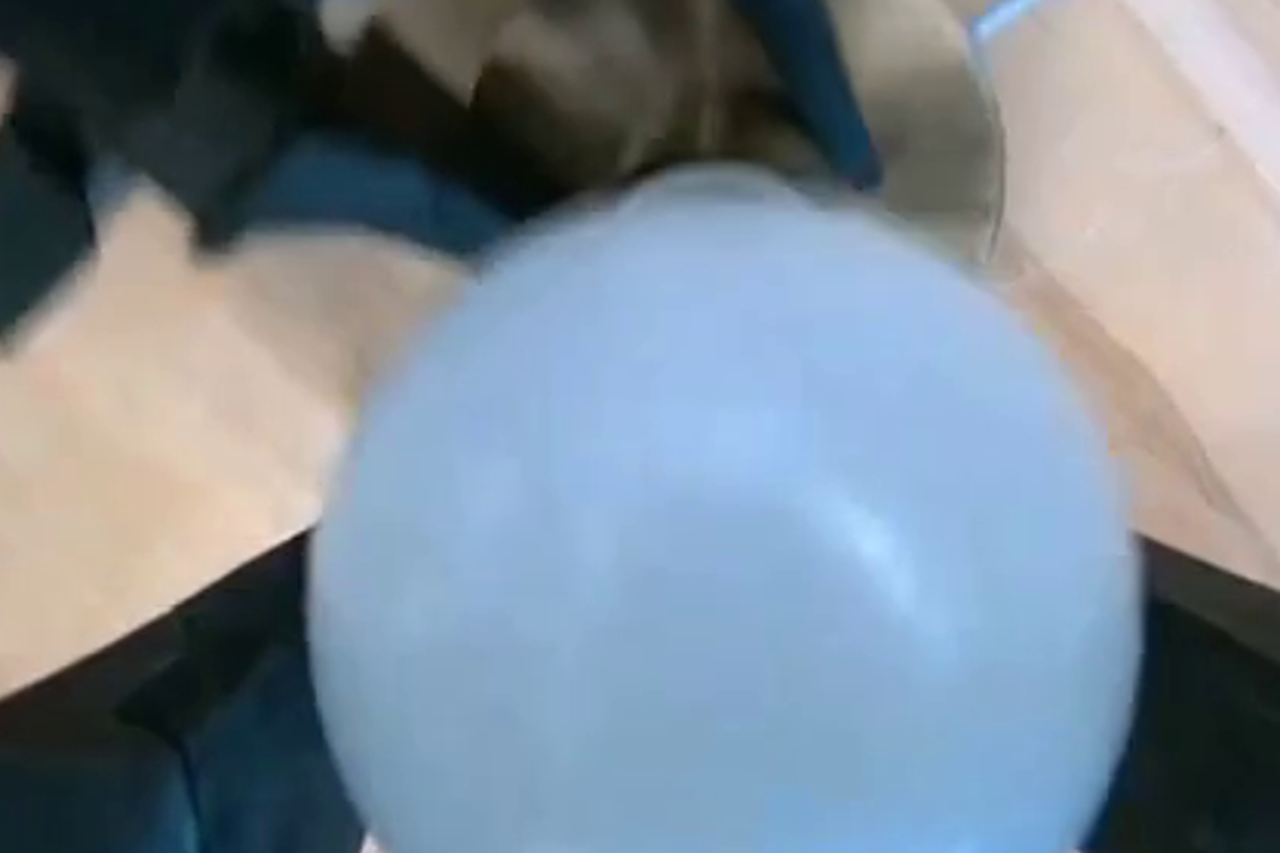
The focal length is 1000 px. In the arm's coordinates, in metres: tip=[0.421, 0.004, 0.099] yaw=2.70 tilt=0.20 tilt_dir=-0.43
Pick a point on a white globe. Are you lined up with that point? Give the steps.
White globe: at (729, 572)
Spot straight below the gripper: (709, 542)
Gap right in the image ≈ 0.005 m
Gap up in the image ≈ 0.021 m, after correcting for the viewing angle (in raw pixels, the point is below the landing spot)
Image right, in the arm's axes = (cos(yaw), sin(yaw)) = (cos(2.70), sin(2.70)) = (-0.904, 0.427)
Image up, in the arm's axes = (-sin(yaw), cos(yaw)) = (-0.427, -0.904)
Move = gap right × image right + gap up × image up = 0.005 × (-0.904, 0.427) + 0.021 × (-0.427, -0.904) = (-0.013, -0.017) m
Goal = tip + move = (0.421, 0.004) + (-0.013, -0.017) = (0.408, -0.013) m
Length of the move = √((-0.013)² + (-0.017)²) = 0.021 m
Lined up (within 0.02 m)? 0.021 ≥ 0.02, so no
